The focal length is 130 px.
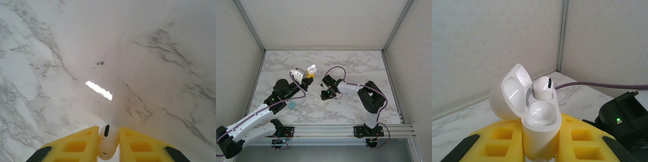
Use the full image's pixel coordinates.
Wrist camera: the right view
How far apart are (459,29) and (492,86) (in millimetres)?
296

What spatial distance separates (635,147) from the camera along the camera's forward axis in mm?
166

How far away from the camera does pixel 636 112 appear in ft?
0.596

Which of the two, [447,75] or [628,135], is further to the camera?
[447,75]

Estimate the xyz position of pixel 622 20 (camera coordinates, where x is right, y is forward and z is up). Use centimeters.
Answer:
(38.4, 59.9, 27.7)

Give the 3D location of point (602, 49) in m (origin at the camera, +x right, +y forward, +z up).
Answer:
(0.343, 0.710, 0.166)

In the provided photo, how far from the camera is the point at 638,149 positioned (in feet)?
0.536

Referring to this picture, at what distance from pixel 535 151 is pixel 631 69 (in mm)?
728

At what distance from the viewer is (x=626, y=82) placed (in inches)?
26.33

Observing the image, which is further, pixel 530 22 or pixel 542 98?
pixel 530 22

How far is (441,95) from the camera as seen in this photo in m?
0.524

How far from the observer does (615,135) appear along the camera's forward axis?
0.589 feet

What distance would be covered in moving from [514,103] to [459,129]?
1.718 feet

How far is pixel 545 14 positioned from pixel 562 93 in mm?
438

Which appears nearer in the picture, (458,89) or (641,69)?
(458,89)

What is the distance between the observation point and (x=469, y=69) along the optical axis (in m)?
0.557

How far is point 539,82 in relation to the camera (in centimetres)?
9.2
